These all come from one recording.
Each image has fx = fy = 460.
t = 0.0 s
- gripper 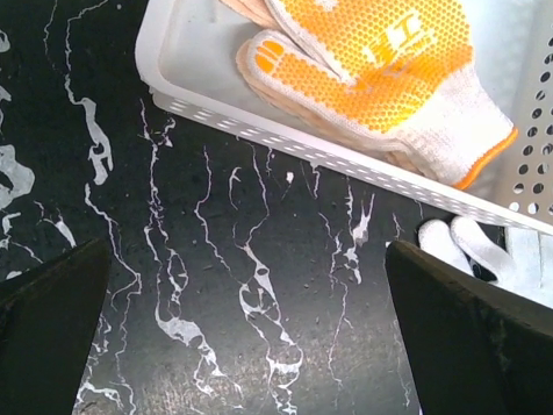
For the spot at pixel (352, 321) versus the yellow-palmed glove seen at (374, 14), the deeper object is the spot at pixel (352, 321).
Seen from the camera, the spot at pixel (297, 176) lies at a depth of 31 centimetres.
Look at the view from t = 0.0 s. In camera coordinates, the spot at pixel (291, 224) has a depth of 31 centimetres.
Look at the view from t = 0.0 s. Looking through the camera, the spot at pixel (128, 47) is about 27 centimetres away.
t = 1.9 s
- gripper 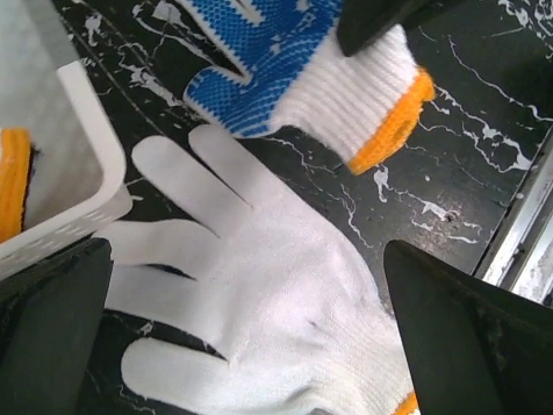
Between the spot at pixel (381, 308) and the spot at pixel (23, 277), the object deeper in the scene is the spot at pixel (381, 308).
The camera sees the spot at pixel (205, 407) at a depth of 26 centimetres.
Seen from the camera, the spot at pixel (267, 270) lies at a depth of 27 centimetres.
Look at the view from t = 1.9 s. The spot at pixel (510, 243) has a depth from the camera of 30 centimetres.
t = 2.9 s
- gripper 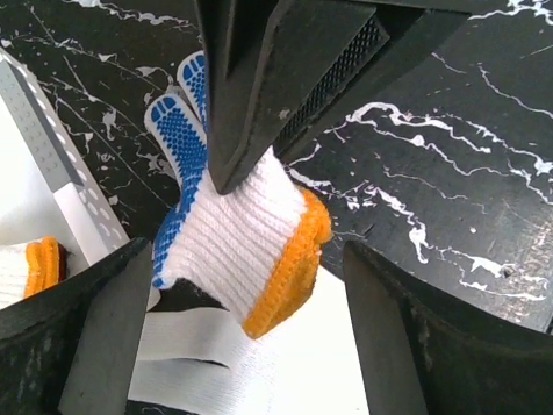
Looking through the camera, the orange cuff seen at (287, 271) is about 14 centimetres away.
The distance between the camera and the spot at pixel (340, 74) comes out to 11 centimetres.
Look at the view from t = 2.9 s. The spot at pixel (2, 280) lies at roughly 24 centimetres from the camera.
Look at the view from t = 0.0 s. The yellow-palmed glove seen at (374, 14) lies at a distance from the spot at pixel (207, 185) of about 15 centimetres.
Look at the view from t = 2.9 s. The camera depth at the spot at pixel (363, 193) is 27 centimetres.
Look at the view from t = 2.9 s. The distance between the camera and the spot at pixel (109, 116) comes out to 30 centimetres.
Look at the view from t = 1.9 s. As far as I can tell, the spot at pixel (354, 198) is 29 centimetres from the camera.
